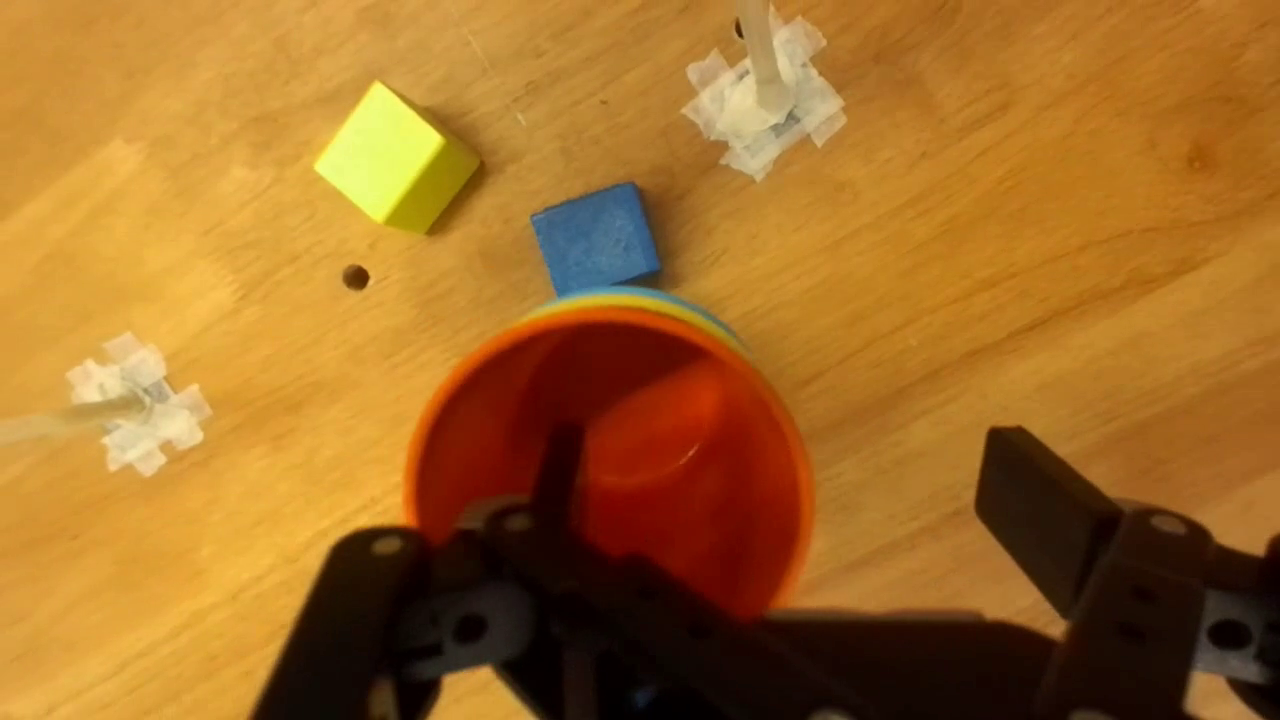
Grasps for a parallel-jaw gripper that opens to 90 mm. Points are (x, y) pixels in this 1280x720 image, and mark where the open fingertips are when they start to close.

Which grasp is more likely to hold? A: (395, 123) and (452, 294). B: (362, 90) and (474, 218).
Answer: B

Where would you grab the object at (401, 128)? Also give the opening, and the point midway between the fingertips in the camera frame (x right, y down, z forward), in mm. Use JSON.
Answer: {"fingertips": [[348, 109], [472, 218]], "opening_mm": 54, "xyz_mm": [-78, -67, 246]}

